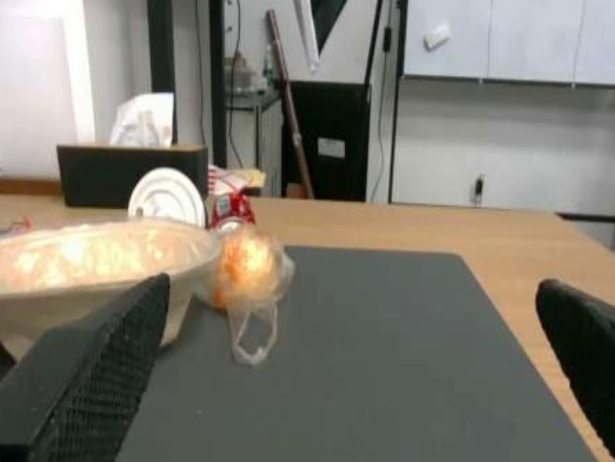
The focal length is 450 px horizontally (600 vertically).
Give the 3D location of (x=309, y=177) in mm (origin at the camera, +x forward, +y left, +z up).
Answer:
(2879, -15, 252)

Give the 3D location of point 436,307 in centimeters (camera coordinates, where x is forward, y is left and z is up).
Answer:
(45.8, -13.3, -6.0)

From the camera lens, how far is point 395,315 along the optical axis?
1.444ft

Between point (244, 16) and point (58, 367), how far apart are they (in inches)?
111.89

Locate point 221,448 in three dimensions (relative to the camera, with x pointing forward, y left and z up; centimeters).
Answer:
(27.9, 5.5, -10.4)

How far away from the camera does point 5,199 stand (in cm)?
78.3

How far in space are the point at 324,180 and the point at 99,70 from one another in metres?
2.08

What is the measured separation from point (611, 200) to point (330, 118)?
1.92 metres

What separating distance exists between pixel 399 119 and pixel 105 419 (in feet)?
9.66

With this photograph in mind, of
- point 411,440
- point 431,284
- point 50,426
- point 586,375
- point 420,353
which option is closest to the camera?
point 50,426

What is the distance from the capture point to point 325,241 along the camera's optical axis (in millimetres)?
640

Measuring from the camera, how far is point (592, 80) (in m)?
2.46

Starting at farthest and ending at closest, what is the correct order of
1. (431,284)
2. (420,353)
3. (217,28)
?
(217,28)
(431,284)
(420,353)

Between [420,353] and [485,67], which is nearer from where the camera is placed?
[420,353]

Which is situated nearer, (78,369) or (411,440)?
(78,369)

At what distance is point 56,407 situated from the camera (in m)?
0.07

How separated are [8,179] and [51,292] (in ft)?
2.11

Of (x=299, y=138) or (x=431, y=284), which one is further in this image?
(x=299, y=138)

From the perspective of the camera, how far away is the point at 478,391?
333 mm

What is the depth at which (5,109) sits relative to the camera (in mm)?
806

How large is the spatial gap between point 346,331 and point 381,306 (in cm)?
6.3

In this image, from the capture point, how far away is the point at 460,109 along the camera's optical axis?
286.8 cm

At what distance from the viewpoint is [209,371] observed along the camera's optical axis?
1.159ft
